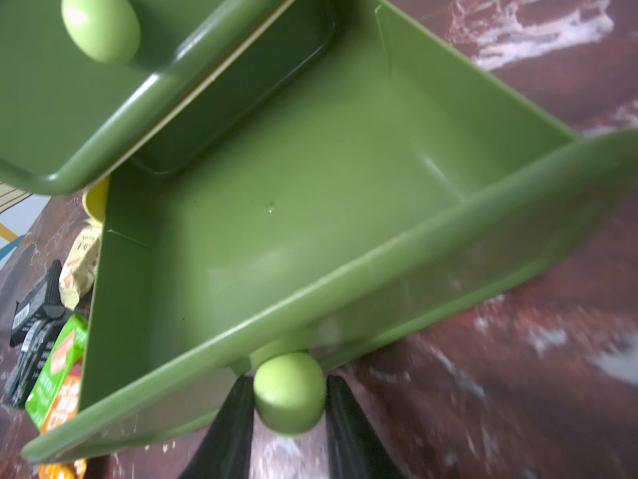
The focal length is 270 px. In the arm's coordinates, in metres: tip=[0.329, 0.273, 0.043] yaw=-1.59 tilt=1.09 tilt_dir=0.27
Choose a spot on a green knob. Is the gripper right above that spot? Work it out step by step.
Green knob: pixel (101, 24)
Spot straight below the gripper: (289, 389)
Offset right in the picture: about -0.028 m
Offset up in the picture: about 0.101 m
Picture right, in the arm's axes = (cos(yaw), sin(yaw)) = (cos(-1.59), sin(-1.59)) = (-0.019, -1.000)
Picture up, in the arm's axes = (-sin(yaw), cos(yaw)) = (1.000, -0.019)
Move = offset right * picture right + offset up * picture up = -0.028 * (-0.019, -1.000) + 0.101 * (1.000, -0.019) = (0.102, 0.026) m
Goal = tip + move = (0.329, 0.273) + (0.102, 0.026) = (0.431, 0.299) m
Distance to move = sqrt(0.102^2 + 0.026^2) = 0.105 m
Lined up (within 0.02 m)? 0.105 >= 0.02, so no
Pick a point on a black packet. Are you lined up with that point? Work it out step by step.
Black packet: pixel (40, 305)
Spot straight below the gripper: (289, 389)
Offset right in the picture: about -0.304 m
Offset up in the picture: about 0.079 m
Picture right, in the arm's axes = (cos(yaw), sin(yaw)) = (cos(-1.59), sin(-1.59)) = (-0.019, -1.000)
Picture up, in the arm's axes = (-sin(yaw), cos(yaw)) = (1.000, -0.019)
Move = offset right * picture right + offset up * picture up = -0.304 * (-0.019, -1.000) + 0.079 * (1.000, -0.019) = (0.085, 0.302) m
Goal = tip + move = (0.329, 0.273) + (0.085, 0.302) = (0.414, 0.575) m
Distance to move = sqrt(0.085^2 + 0.302^2) = 0.314 m
Lined up (within 0.02 m)? 0.314 >= 0.02, so no
